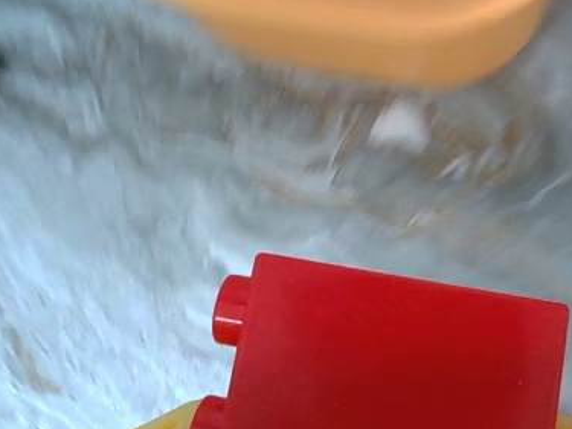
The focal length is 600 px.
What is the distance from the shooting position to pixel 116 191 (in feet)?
0.817

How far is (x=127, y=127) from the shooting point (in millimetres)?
255

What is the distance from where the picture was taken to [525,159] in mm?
204

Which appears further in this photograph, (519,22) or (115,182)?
(115,182)

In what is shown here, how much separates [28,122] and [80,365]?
4.24 inches

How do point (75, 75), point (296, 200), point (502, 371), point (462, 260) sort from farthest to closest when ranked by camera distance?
point (75, 75), point (296, 200), point (462, 260), point (502, 371)

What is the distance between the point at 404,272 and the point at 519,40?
90 mm

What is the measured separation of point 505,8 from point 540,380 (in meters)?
0.120

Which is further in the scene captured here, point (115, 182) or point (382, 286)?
point (115, 182)

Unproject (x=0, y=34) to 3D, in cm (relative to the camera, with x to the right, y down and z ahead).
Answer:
(-12.8, -8.2, 28.7)

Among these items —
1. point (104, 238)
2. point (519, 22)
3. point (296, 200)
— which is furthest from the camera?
point (104, 238)

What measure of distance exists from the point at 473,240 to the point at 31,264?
0.175 meters

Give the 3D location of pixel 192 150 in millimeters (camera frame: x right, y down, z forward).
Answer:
(-36, -26, 243)

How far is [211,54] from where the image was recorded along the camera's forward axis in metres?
0.252

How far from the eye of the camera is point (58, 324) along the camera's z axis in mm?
242

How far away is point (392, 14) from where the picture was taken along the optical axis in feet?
0.524

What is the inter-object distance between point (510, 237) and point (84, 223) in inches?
6.51

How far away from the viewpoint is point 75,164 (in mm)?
258

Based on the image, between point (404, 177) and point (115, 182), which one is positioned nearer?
point (404, 177)

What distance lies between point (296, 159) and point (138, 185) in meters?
0.066

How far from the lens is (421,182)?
213 mm

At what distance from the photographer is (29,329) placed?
24.5 cm

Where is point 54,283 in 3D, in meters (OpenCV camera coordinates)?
(-0.091, 0.027, 0.247)
